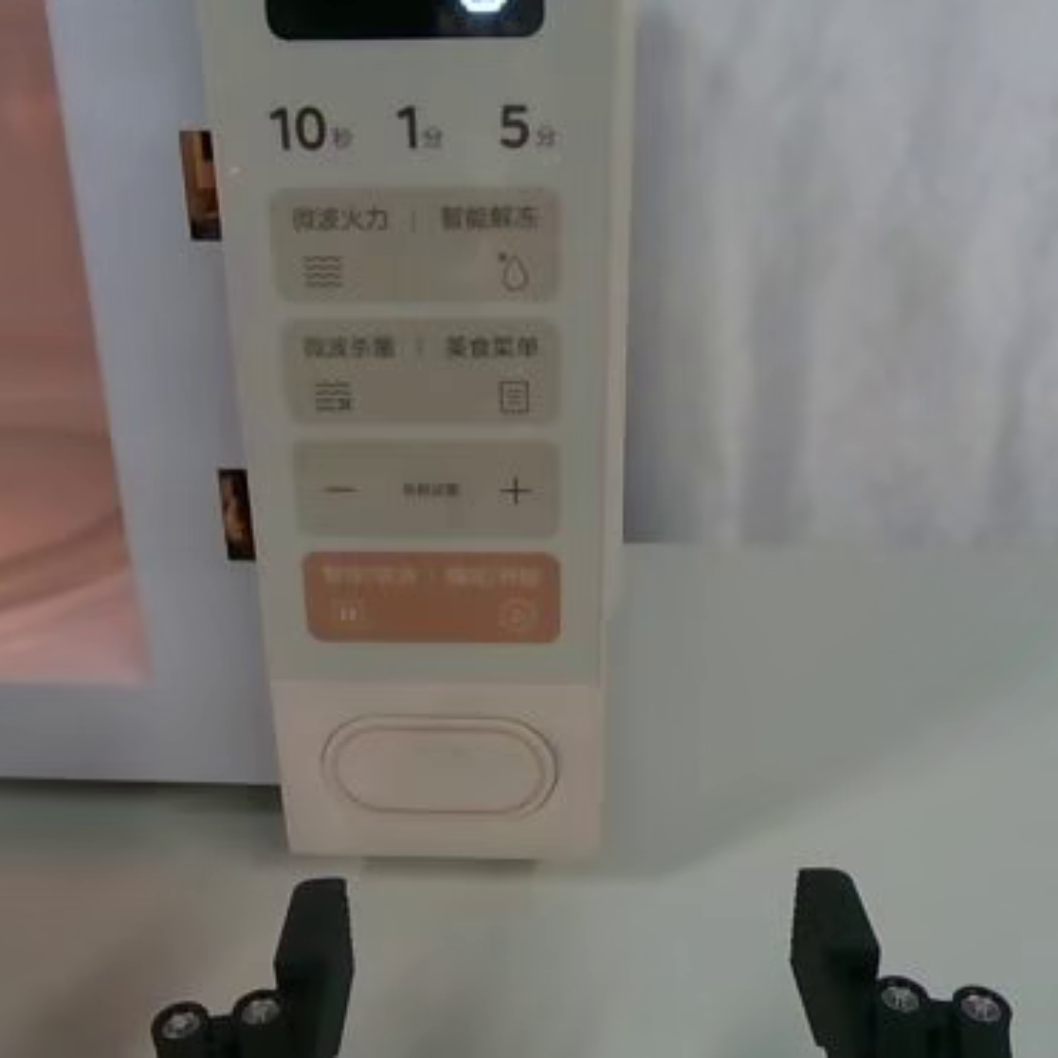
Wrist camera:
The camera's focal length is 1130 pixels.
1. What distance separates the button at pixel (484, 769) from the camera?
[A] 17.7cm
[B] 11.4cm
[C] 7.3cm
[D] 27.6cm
[D]
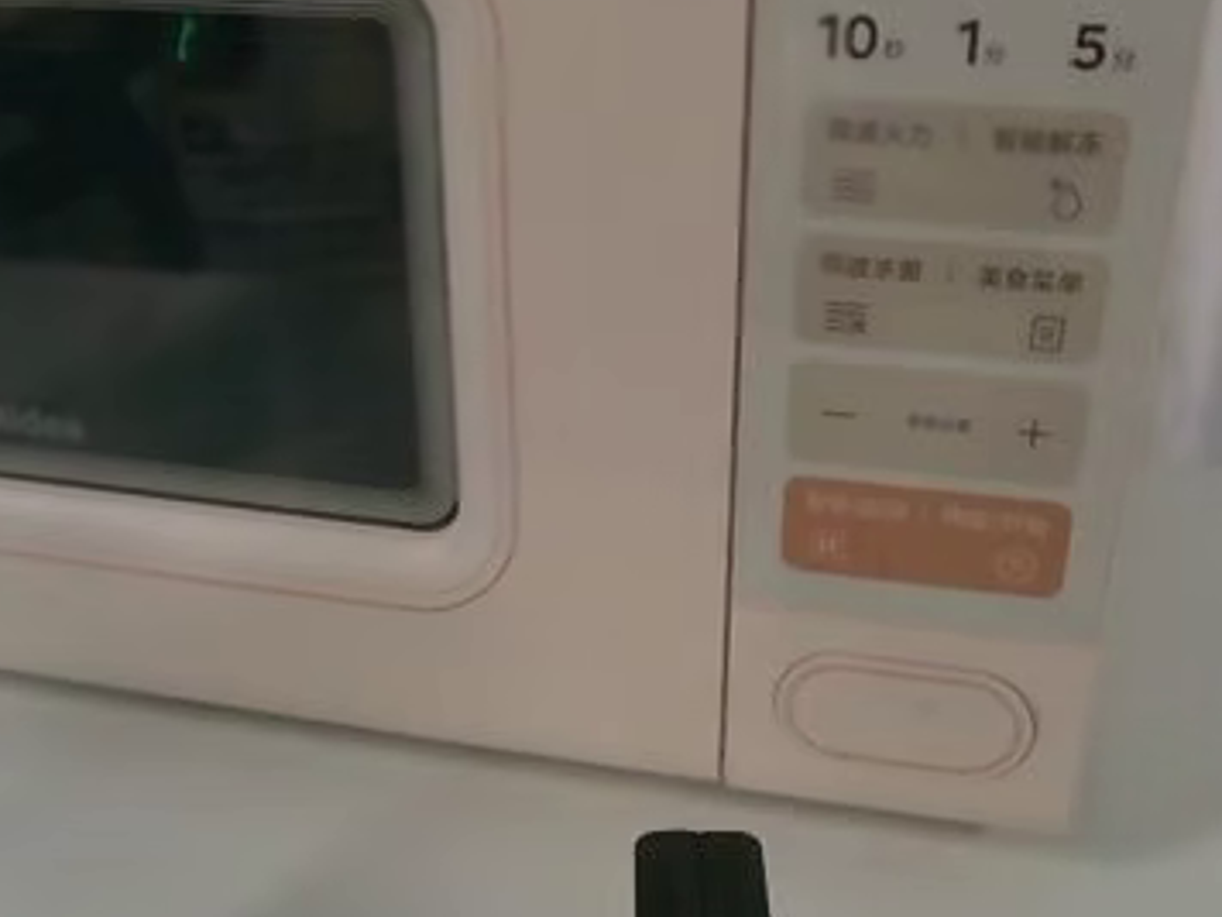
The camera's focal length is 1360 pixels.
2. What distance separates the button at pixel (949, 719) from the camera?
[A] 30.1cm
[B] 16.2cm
[A]
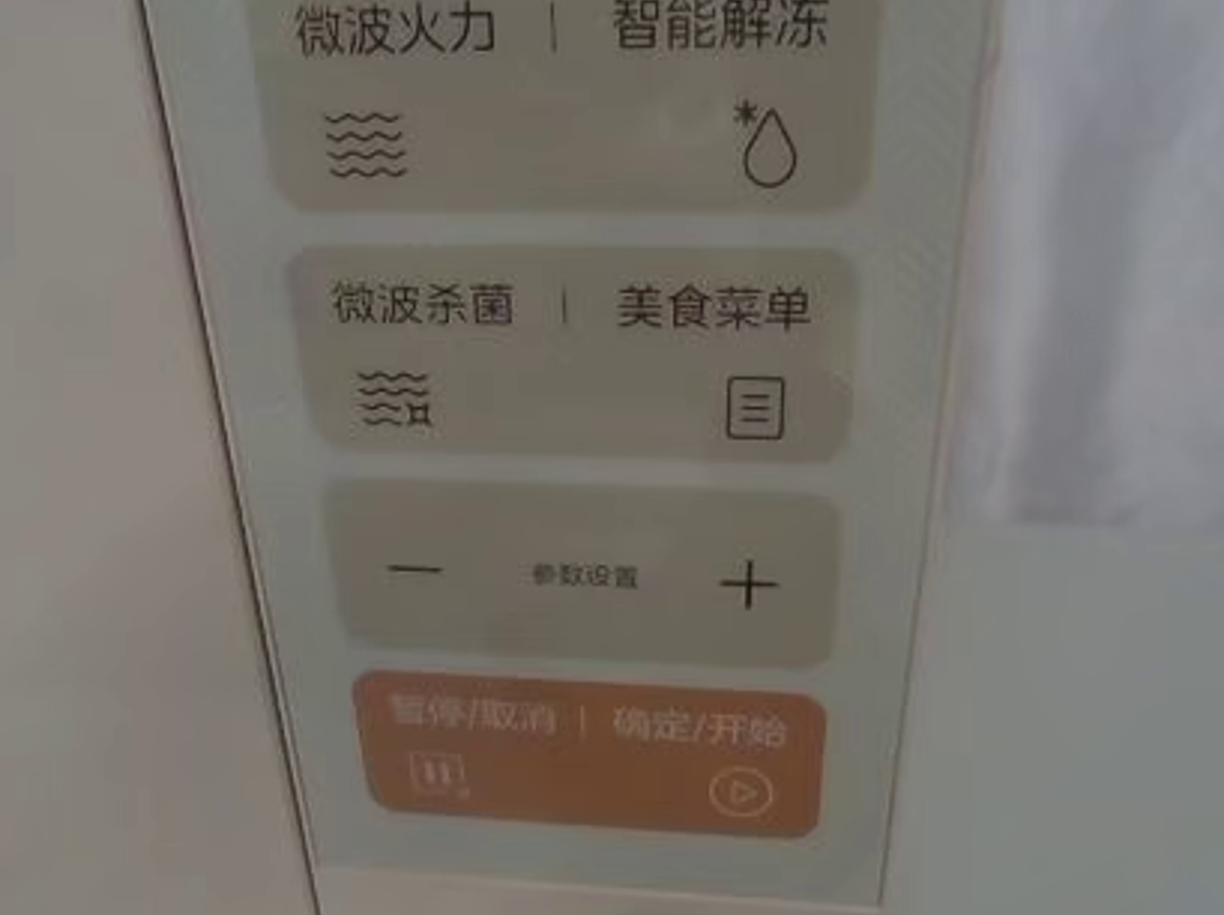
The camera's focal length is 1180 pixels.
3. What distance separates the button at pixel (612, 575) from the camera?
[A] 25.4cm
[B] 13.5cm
[B]
